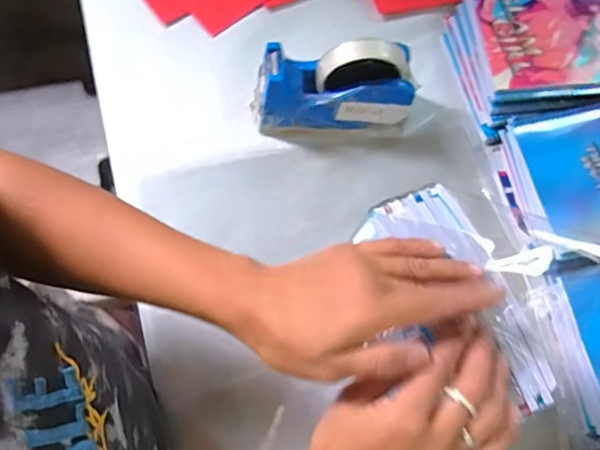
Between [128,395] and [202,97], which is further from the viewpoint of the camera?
[202,97]

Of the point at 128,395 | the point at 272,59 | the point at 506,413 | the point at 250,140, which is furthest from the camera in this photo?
the point at 250,140

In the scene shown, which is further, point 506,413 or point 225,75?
point 225,75

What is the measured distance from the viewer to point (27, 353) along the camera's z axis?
9.29 inches

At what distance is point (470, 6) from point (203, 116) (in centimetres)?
33.2

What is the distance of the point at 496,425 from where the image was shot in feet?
0.925

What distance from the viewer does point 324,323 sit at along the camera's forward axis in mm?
282

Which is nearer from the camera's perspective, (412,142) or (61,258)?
(61,258)

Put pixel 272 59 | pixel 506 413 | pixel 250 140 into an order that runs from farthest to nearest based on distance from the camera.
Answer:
pixel 250 140, pixel 272 59, pixel 506 413

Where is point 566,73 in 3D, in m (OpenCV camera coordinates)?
(0.294, -0.165, 0.602)

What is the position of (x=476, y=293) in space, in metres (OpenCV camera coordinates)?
(0.099, 0.039, 0.293)

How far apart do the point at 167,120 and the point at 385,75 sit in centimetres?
23.9

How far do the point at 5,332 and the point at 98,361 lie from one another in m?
0.063

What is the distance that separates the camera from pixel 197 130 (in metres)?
0.577

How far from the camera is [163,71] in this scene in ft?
1.970

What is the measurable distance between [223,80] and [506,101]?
1.035 feet

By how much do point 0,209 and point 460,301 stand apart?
0.926ft

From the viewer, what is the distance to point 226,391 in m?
0.484

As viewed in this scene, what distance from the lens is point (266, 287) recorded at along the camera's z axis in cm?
30.4

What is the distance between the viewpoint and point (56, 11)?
44.17 inches

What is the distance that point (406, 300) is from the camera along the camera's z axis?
0.287 m

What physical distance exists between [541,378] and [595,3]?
1.689 ft

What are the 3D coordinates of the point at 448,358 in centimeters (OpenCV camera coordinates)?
(8.4, 7.7, 29.2)
